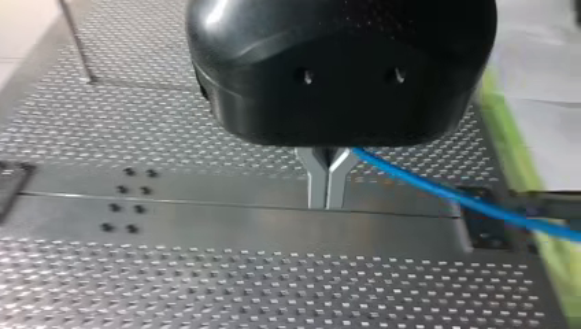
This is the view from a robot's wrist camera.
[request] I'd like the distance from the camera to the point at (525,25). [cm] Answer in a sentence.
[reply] Relative to the camera, the point at (525,25) sits at a depth of 89.4 cm.
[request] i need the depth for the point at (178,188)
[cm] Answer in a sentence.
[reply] The point at (178,188) has a depth from the camera of 55.4 cm.
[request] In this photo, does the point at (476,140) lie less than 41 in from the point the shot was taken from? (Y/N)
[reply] Y
